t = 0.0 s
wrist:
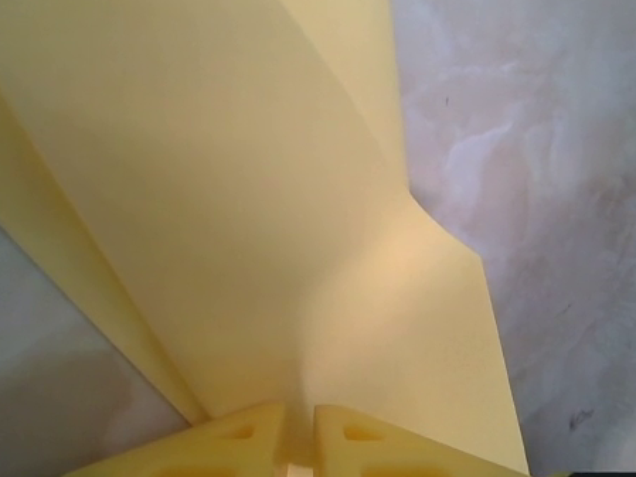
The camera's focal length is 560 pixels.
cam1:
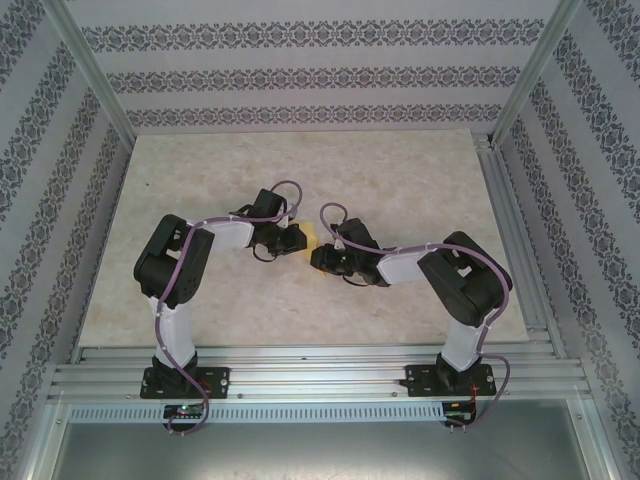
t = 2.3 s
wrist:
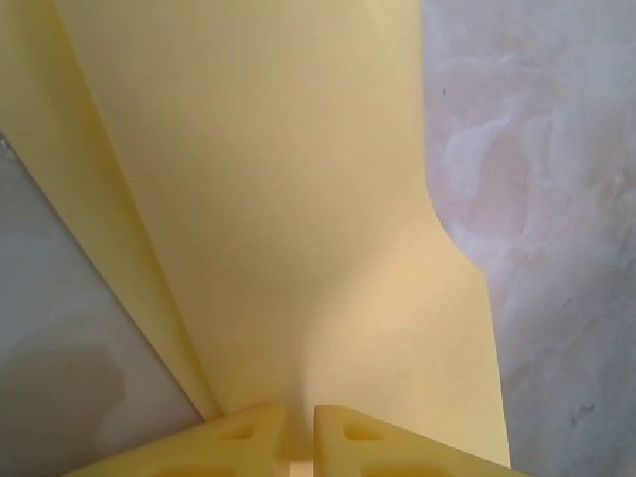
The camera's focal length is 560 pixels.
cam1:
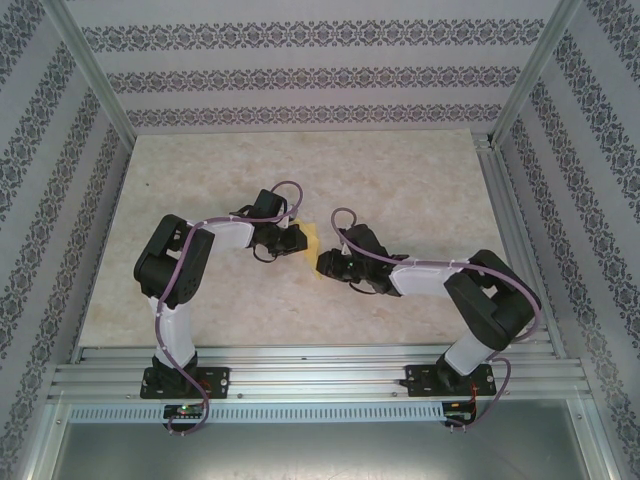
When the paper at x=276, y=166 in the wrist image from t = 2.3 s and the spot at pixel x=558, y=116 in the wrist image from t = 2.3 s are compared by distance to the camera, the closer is the paper at x=276, y=166 in the wrist image from t = 2.3 s.
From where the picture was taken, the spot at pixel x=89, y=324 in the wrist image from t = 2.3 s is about seven centimetres away.
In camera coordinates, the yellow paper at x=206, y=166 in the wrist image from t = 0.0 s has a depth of seven centimetres.
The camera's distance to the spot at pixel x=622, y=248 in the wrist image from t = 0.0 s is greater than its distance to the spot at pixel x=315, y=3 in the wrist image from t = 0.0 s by nine centimetres.
